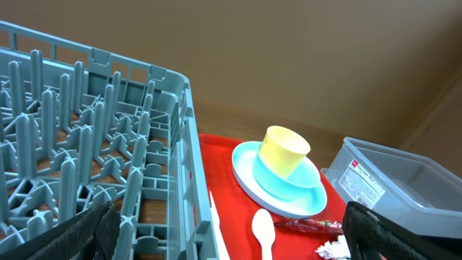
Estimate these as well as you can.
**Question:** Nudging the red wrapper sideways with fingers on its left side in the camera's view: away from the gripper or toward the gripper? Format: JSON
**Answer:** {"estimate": "away from the gripper"}

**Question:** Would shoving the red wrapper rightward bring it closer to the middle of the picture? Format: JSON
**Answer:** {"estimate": "no"}

